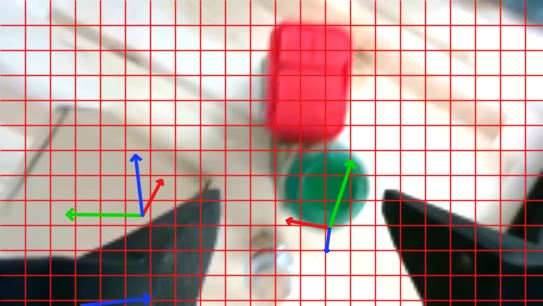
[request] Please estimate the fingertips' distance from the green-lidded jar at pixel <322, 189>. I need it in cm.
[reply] Approximately 3.1 centimetres
